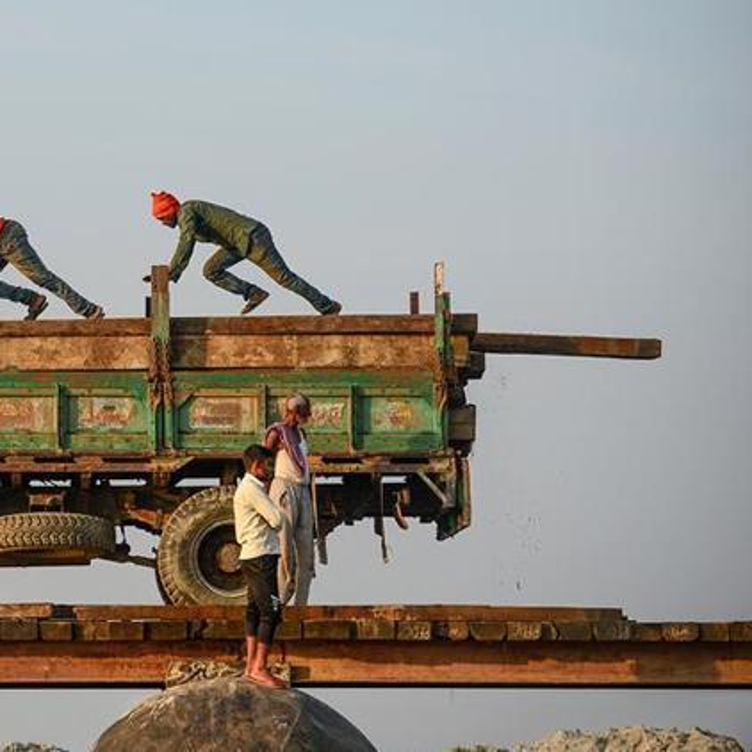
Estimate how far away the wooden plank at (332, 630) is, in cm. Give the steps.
Opposite edges: (303, 629), (354, 630)
True size ≈ 38.3 cm
Apparent size = √((354 - 303)² + (630 - 629)²) = 51 px
Focal length ≈ 2810 px
Distance from the camera = focal length × true size / apparent size = 2810 × 38.3 / 51 = 2110.3 cm
